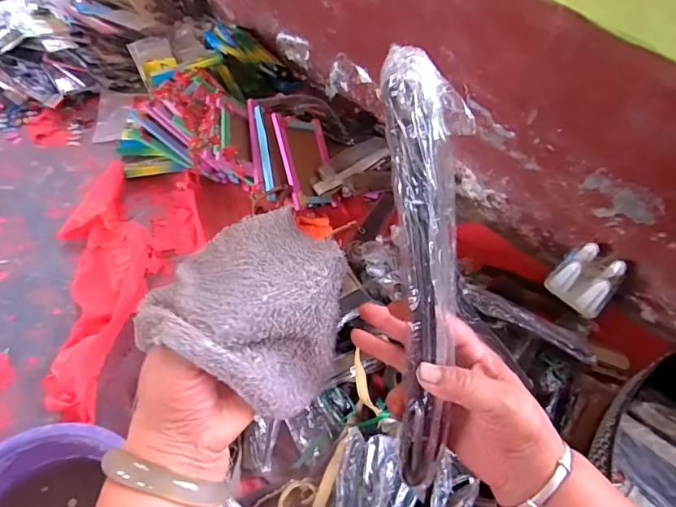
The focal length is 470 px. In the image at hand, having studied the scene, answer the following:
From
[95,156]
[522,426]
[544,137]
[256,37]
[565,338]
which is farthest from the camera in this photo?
[256,37]

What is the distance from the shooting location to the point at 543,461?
0.968 ft

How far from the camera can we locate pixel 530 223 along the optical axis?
1.127 m

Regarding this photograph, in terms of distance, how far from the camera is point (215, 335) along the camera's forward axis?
243 mm

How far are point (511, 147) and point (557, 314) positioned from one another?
378 mm

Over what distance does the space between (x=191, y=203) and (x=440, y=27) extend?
0.691 meters

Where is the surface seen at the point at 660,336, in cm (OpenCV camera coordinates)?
(70.3, 18.2, 102.1)

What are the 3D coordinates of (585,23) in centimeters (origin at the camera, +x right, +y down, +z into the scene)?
(43.3, -40.4, 82.0)

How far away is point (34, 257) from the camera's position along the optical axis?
0.996 m

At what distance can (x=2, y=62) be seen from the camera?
1223 millimetres

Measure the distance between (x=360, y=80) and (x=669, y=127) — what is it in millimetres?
749

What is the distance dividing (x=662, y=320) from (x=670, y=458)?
300 mm

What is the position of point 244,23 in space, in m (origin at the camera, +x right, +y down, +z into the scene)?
(-0.309, -0.760, 1.543)

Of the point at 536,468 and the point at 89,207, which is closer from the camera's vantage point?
the point at 536,468

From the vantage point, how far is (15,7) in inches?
50.12

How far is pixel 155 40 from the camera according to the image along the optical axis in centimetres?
130.5

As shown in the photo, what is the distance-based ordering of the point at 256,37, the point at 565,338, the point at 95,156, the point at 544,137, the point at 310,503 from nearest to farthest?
the point at 310,503, the point at 565,338, the point at 544,137, the point at 95,156, the point at 256,37

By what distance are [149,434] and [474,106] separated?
0.984 meters

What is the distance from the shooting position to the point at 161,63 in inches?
49.93

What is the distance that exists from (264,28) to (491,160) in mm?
843

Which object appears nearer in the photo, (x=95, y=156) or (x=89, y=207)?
(x=89, y=207)

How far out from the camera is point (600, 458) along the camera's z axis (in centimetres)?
68.6

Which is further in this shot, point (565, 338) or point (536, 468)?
point (565, 338)
